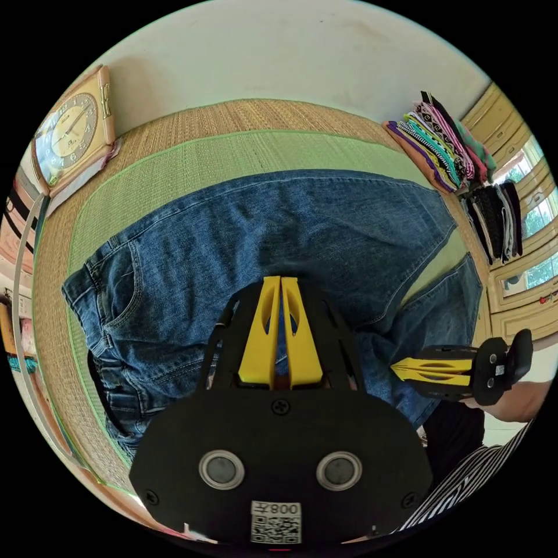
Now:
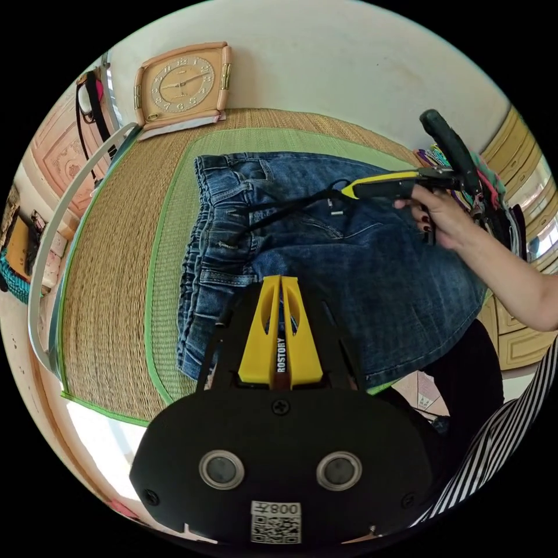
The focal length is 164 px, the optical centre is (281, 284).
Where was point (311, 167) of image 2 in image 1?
[203, 222]
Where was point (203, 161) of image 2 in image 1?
[70, 288]
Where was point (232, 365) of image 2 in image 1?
on the gripper
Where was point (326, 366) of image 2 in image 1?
on the gripper
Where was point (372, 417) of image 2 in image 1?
on the gripper
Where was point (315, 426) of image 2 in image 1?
on the gripper
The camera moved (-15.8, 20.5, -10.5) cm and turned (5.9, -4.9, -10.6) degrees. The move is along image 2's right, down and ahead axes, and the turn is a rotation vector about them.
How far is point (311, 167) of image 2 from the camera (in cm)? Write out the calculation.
Same point in image 1: (203, 222)
Lens distortion: too large to triangulate
Depth by eye ≈ 34.5 cm
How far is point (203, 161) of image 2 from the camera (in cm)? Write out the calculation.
Same point in image 1: (70, 288)
Lens distortion: too large to triangulate
Depth by eye ≈ 24.9 cm
